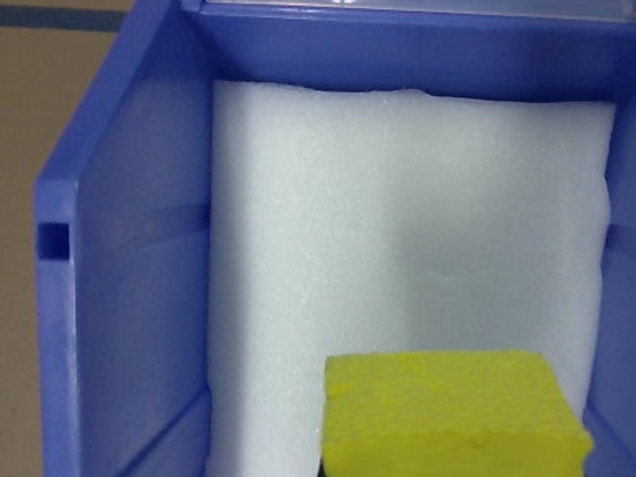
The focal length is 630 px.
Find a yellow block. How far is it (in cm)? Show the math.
Location: (455, 451)
Edge pixels: (325, 464), (581, 464)
Size in pixels = 581 - 325 = 256 px
Real size ≈ 4.9 cm
Distance = focal length * real size / size in pixels = 630 * 4.9 / 256 = 12.1 cm
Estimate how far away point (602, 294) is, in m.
0.276
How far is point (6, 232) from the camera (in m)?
0.310
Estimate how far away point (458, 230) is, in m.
0.272
